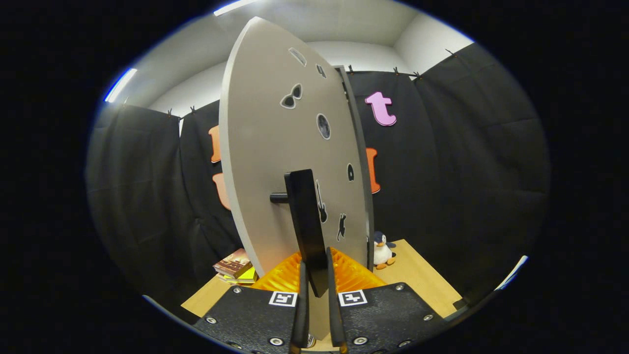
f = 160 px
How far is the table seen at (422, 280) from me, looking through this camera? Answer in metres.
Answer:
~0.363 m
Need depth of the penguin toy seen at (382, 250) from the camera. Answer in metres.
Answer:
~0.551 m
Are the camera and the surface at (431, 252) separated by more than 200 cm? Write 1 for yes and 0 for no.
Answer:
0
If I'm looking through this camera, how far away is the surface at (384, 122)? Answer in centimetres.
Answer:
~73.5 cm
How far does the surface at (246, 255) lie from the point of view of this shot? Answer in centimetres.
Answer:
~68.1 cm
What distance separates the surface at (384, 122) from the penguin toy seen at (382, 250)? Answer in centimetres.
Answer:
~69.8 cm
